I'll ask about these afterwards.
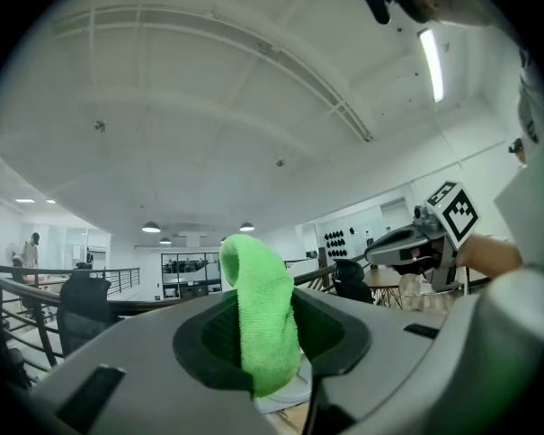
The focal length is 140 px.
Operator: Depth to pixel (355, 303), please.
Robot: 2.7 inches
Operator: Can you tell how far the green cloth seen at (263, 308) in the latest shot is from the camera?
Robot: 3.3 inches
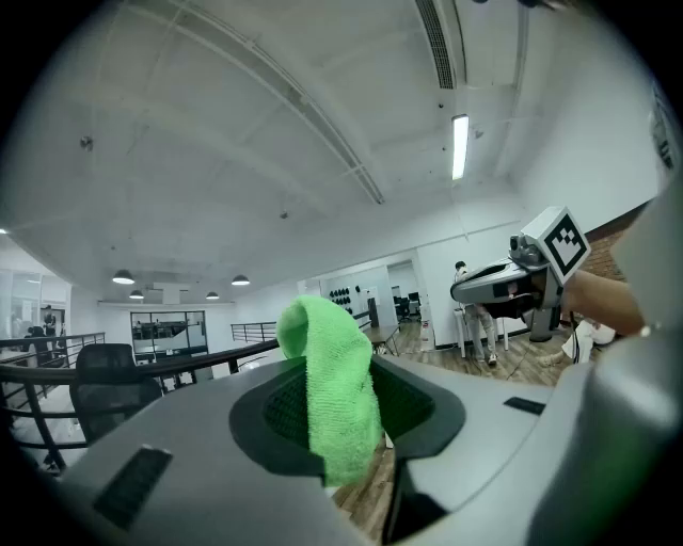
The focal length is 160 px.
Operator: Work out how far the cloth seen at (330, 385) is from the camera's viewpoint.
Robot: 3.2 inches
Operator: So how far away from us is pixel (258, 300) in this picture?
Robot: 222.9 inches
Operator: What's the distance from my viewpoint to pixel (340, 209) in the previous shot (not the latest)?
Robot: 131.0 inches
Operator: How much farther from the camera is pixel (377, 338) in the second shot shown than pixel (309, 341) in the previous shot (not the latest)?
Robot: 80.6 inches
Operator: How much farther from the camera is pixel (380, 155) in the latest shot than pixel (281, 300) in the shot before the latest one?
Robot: 89.1 inches
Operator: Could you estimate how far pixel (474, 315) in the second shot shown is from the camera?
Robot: 77.0 inches
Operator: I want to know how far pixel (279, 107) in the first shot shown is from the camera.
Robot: 81.0 inches
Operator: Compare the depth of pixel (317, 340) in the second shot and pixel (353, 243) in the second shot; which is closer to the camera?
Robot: pixel (317, 340) in the second shot
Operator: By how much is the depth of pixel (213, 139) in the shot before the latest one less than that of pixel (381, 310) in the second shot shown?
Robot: 109.1 inches
